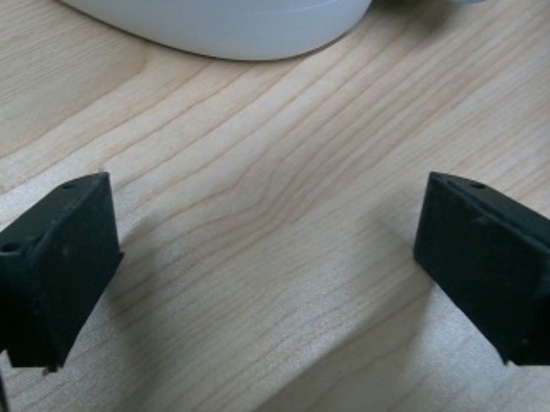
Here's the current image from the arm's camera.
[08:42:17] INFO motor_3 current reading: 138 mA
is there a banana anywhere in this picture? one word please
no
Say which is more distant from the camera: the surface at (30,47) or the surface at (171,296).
the surface at (30,47)
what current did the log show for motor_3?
138 mA
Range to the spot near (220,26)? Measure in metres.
0.111 metres
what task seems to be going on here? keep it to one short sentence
an open gripper is hovering over a wooden surface, with nothing held yet.
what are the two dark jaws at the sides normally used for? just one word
gripping
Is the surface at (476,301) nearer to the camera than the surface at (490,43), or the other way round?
the surface at (476,301)
